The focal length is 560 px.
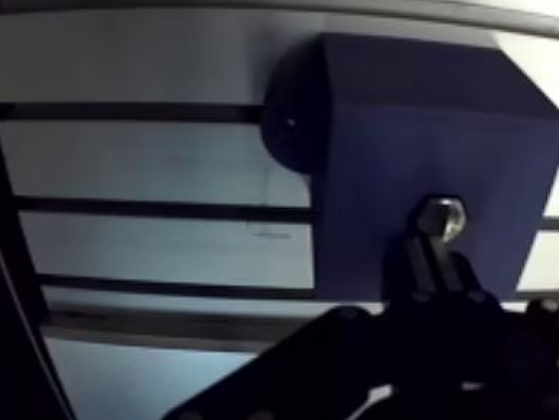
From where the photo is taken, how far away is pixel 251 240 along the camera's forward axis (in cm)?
27.0

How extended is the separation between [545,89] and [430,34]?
2.34 inches

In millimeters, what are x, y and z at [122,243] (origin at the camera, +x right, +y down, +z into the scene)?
(-79, 17, 272)

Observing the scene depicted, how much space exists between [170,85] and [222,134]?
0.031m

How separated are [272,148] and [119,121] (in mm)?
69

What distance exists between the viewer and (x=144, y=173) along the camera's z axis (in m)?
0.250

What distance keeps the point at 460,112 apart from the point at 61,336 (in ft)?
0.818

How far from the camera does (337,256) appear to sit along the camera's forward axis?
18.3 centimetres

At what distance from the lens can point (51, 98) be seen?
0.748ft

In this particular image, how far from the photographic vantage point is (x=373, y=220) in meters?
0.175

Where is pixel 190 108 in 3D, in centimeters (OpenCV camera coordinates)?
(-3.9, -4.4, 23.7)

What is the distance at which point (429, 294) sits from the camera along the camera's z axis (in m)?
0.135

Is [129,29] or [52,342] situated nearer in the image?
[129,29]

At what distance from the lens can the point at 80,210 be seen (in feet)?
0.868

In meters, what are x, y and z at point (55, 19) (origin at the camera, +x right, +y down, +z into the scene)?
(-0.094, -0.078, 0.209)

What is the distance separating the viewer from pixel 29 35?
21.2 cm

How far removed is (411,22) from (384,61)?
0.036 meters

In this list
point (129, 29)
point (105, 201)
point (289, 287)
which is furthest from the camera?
point (289, 287)

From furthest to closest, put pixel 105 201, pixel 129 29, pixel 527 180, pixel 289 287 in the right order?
pixel 289 287 → pixel 105 201 → pixel 129 29 → pixel 527 180

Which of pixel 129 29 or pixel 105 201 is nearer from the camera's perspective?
pixel 129 29

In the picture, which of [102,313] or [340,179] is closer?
[340,179]

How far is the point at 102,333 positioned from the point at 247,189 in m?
0.125

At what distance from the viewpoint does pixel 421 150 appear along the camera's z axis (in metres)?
0.160
